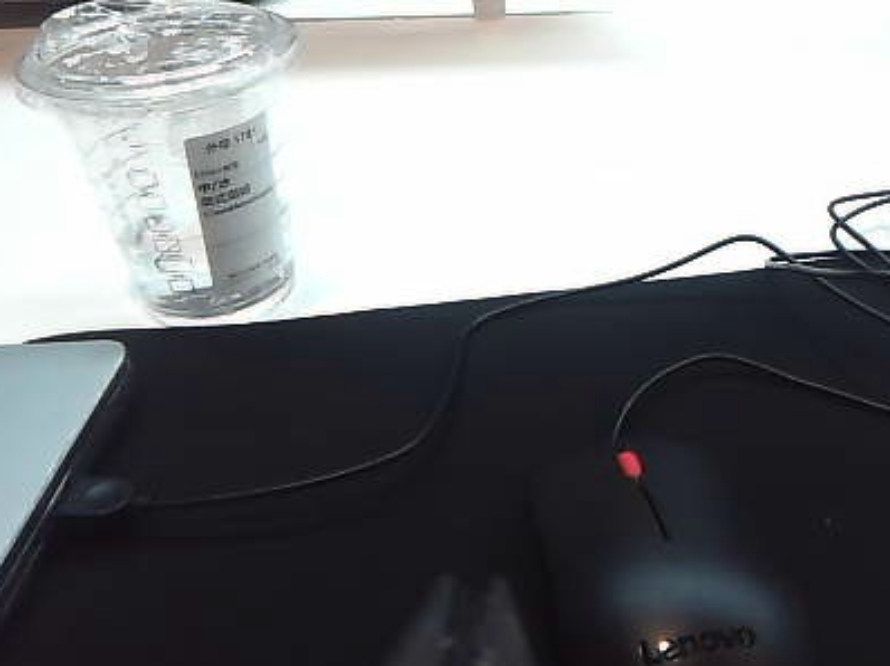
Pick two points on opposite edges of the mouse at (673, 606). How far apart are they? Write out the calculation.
Actual size ~ 5.9 cm
Opposite edges: (553, 627), (793, 587)
Apparent size = sqrt((793 - 553)**2 + (627 - 587)**2) = 243 px
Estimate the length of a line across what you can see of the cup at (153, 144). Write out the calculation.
Actual size ~ 11.9 cm
Opposite edges: (152, 311), (155, 0)
Apparent size = sqrt((155 - 152)**2 + (311 - 0)**2) = 311 px
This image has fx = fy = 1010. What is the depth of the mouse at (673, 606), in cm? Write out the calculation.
Depth = focal length * actual size / apparent size = 1010 * 5.9 / 243 = 24.5 cm
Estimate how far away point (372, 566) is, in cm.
28.3
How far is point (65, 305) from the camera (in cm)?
40.9
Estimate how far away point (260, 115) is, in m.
0.36
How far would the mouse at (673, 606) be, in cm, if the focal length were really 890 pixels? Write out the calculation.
Depth = focal length * actual size / apparent size = 890 * 5.9 / 243 = 21.6 cm
